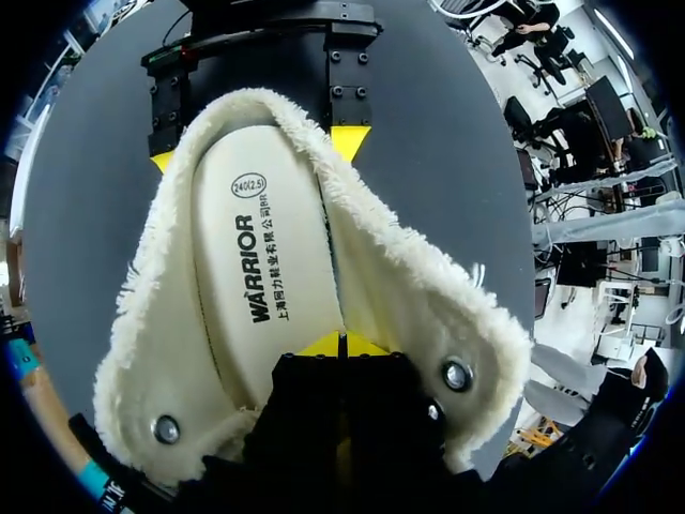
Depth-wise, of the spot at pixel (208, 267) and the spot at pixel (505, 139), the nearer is the spot at pixel (208, 267).
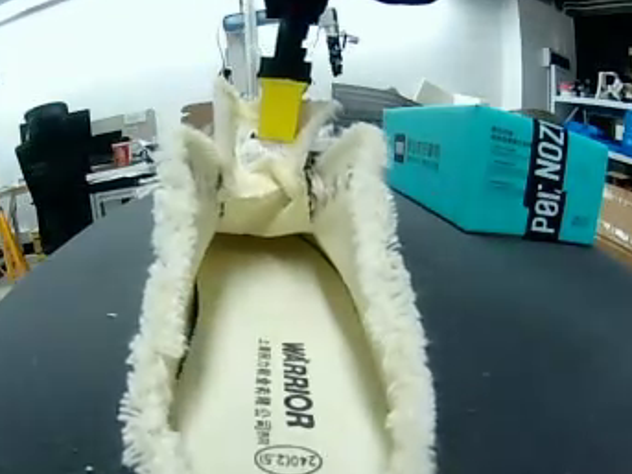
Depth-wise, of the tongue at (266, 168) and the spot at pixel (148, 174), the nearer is the tongue at (266, 168).
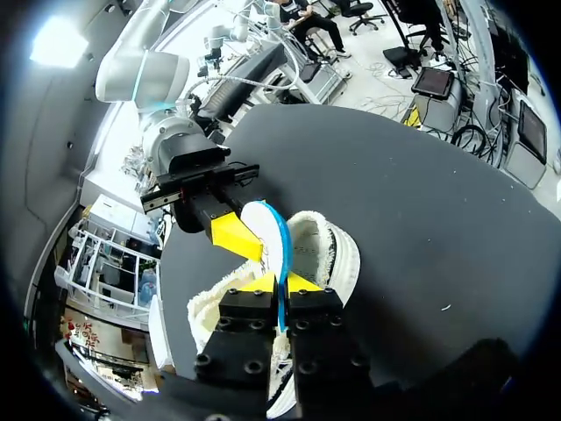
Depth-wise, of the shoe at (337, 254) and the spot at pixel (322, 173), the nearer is the shoe at (337, 254).
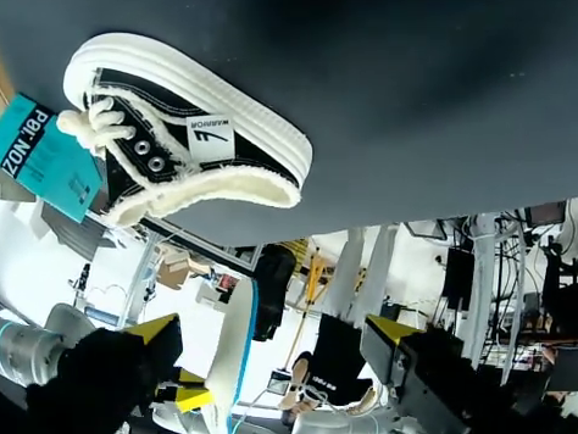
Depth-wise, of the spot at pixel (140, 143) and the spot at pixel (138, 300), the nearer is the spot at pixel (140, 143).
